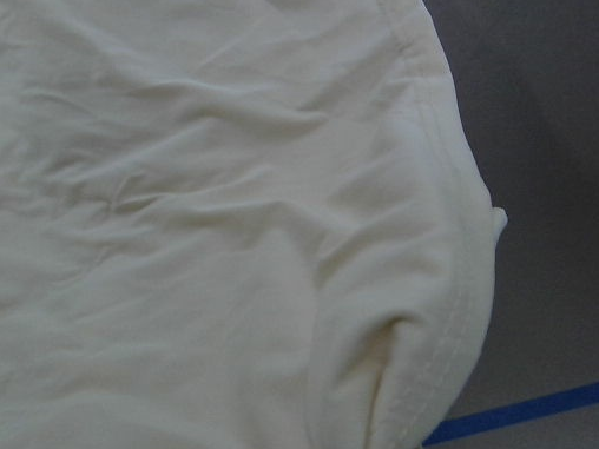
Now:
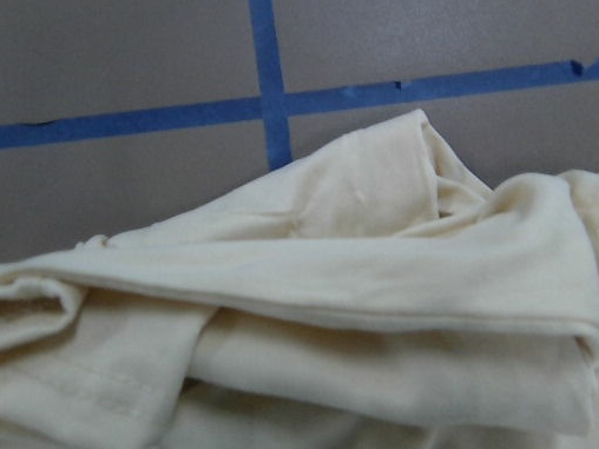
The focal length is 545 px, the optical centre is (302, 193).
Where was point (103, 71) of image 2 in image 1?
out of view
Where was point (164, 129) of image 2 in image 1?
out of view
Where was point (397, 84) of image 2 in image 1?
out of view
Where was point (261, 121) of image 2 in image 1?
out of view
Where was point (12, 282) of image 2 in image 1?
out of view
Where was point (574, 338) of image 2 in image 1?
out of view
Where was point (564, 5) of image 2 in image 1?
out of view
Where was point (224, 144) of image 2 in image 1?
out of view
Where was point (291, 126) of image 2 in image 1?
out of view
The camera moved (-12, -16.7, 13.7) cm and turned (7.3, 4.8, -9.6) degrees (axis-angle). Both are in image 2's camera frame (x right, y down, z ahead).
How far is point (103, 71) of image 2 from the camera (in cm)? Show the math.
In image 1: out of view, so can't triangulate
Depth ≈ 22.7 cm
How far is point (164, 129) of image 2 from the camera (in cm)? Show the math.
In image 1: out of view, so can't triangulate
Depth ≈ 22.1 cm
